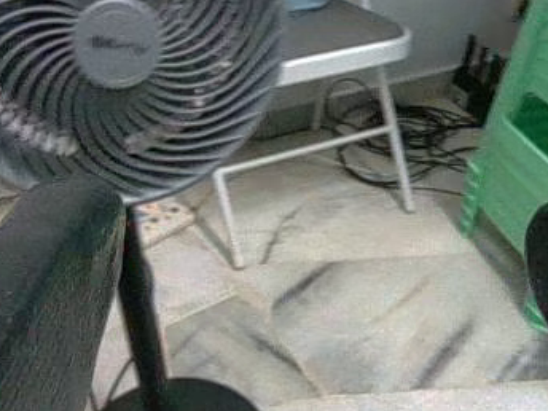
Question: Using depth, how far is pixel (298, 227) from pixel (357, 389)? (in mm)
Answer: 402

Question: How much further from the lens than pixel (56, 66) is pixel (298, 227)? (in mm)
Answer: 894

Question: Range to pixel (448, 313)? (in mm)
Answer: 1156

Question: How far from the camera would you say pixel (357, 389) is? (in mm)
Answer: 1026

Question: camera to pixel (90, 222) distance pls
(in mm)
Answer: 85

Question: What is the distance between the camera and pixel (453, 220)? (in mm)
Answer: 1359

